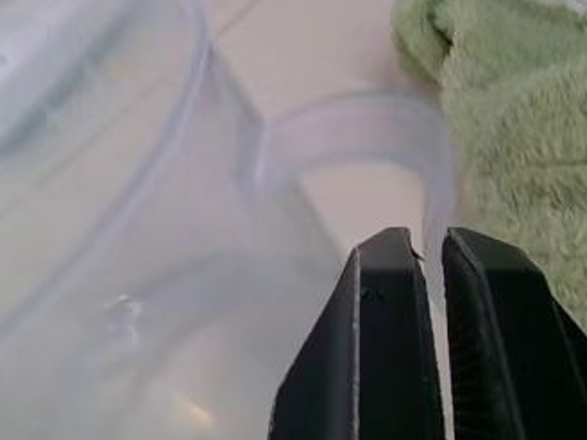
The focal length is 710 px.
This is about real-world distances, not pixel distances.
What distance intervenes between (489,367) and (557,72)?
0.381 ft

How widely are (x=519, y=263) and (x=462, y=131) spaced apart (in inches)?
4.37

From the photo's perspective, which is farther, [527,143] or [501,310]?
[527,143]

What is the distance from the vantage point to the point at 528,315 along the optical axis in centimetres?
6.9

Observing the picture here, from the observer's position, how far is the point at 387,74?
0.25 metres

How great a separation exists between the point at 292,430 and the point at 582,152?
0.11 metres

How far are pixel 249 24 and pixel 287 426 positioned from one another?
11.30 inches

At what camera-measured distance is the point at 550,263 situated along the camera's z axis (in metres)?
0.14

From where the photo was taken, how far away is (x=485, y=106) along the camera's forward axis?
17.7cm

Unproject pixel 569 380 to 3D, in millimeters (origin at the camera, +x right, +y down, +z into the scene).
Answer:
(26, 15, 64)

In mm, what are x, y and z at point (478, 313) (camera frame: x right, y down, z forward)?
(19, 10, 71)

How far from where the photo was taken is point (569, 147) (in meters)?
0.15

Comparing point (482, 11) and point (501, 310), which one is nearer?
point (501, 310)

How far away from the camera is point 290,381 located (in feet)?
0.22

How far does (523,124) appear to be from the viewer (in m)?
0.16

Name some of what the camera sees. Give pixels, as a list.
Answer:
- frosted plastic jug (31, 328)

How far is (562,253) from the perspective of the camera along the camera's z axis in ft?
0.45
